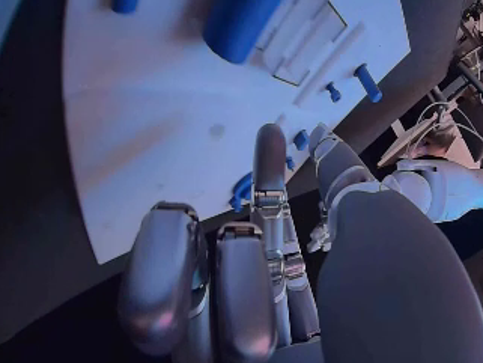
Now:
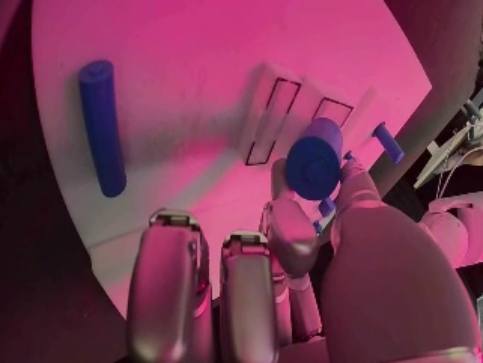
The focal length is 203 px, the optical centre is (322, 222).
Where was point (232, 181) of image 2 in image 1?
[225, 66]
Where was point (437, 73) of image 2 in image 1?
[416, 39]
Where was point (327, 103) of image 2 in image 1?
[328, 8]
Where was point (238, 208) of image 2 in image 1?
[222, 104]
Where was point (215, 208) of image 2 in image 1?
[202, 94]
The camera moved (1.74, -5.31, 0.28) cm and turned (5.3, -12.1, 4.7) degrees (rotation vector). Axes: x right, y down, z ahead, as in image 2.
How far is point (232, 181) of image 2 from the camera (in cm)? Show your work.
In image 1: (225, 66)
Lens distortion: too large to triangulate
Depth by eye ≈ 14.9 cm
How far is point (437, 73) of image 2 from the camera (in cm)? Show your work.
In image 1: (416, 39)
Lens distortion: too large to triangulate
Depth by eye ≈ 24.3 cm
